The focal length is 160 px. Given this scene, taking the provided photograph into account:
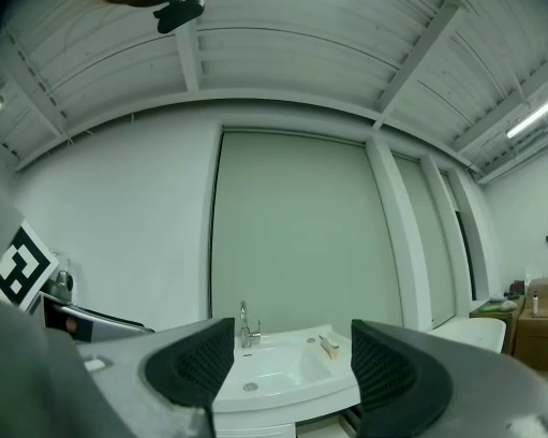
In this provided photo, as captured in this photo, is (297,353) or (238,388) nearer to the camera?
(238,388)

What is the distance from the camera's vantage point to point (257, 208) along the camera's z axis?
1.169m

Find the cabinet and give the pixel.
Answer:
(280, 417)

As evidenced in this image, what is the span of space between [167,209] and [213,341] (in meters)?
1.100

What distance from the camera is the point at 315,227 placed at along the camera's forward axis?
1.166 m

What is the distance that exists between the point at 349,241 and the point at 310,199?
442 millimetres

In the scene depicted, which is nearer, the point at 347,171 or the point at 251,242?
the point at 251,242

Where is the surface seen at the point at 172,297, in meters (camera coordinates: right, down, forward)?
(-0.576, 0.418, 0.766)

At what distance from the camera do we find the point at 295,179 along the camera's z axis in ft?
4.275

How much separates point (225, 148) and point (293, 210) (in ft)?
2.607

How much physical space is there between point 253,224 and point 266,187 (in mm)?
318

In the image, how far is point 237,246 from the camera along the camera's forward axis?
41.39 inches

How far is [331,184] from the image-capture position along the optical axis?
4.393 feet

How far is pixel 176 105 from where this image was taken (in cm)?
133.6

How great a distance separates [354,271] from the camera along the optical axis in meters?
1.071

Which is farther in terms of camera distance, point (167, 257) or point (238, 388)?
point (167, 257)

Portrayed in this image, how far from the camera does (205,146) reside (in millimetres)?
1161

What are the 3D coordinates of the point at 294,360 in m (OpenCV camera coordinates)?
(0.089, 0.680, 0.612)
